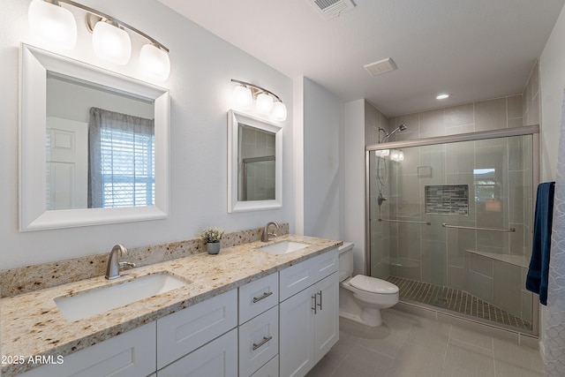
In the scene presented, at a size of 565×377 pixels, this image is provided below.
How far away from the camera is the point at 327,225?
2.70 meters

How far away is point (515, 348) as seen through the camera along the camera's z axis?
2.05m

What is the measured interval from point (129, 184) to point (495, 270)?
3.24m

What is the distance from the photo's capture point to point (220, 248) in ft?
5.50

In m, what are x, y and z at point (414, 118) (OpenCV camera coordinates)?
(1.82, -0.96, 3.46)

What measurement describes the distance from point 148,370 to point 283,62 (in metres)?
2.14

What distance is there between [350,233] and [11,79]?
297 cm

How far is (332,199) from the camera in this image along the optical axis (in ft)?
9.21

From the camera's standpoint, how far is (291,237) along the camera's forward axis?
2127mm

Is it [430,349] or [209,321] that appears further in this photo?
[430,349]

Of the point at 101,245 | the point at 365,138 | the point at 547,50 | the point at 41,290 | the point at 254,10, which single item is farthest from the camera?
the point at 365,138

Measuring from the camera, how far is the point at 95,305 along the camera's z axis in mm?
1058

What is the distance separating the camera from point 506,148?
233cm

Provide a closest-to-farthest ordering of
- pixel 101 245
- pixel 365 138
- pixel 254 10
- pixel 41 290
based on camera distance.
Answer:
1. pixel 41 290
2. pixel 101 245
3. pixel 254 10
4. pixel 365 138

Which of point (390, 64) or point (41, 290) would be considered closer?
point (41, 290)

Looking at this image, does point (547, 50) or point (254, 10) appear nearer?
point (254, 10)

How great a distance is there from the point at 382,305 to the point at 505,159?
1.78 metres

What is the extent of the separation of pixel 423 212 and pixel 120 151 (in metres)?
2.97

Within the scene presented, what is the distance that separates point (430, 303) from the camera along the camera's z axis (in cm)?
262

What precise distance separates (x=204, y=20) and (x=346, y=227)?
98.2 inches

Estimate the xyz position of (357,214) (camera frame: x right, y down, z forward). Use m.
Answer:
(0.90, 0.31, 3.01)

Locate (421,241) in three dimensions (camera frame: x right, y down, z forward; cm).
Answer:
(162, 62, 293)

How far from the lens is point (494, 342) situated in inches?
84.3
